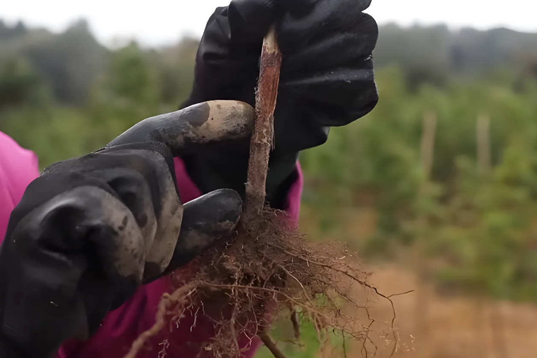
How far into the scene is the black work glove at (94, 240), counting from the camera, in cm?
Answer:
Roughly 32.4 centimeters
camera to the brown root distance pls
I need it in cm.
Answer:
Roughly 43.5 centimeters
Please tell me whether the spot at pixel (160, 180) or the spot at pixel (320, 107) is farther from the camera.
Answer:
The spot at pixel (320, 107)
From the camera, how far is the spot at pixel (93, 185), in cm?
Answer:
Roughly 33.1 centimeters
If I'm looking through this camera, how far away is the spot at pixel (16, 301), in cm?
Answer:
Roughly 32.9 centimeters
Distance of the black work glove at (94, 240) relative to the brown root at (272, 297), in cm?
Answer:
Roughly 15.7 centimeters
how far away is the spot at pixel (320, 107) from the spot at pixel (93, 185)
I need it in cm.
Answer:
Roughly 17.9 centimeters
